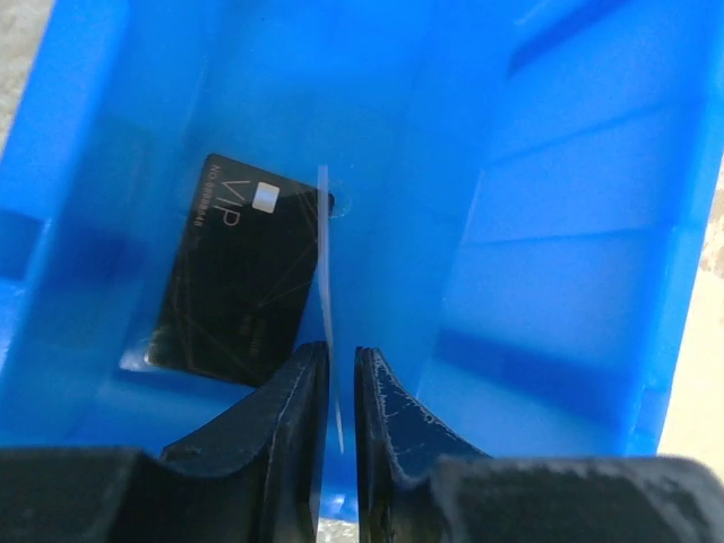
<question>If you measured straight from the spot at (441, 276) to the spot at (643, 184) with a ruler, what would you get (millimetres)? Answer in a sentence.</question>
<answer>The actual distance between the spot at (441, 276) and the spot at (643, 184) is close to 99 millimetres.</answer>
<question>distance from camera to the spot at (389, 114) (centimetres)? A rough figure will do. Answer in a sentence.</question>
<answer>The distance between the lens and the spot at (389, 114) is 21 centimetres.</answer>
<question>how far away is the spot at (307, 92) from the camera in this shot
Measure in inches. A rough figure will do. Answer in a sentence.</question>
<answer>The camera sees the spot at (307, 92) at a depth of 8 inches.</answer>
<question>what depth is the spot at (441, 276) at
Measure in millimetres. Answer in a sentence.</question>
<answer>The range from the camera to the spot at (441, 276) is 221 millimetres.</answer>
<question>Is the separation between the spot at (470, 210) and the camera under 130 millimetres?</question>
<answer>no</answer>
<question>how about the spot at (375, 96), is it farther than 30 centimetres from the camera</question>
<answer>no</answer>
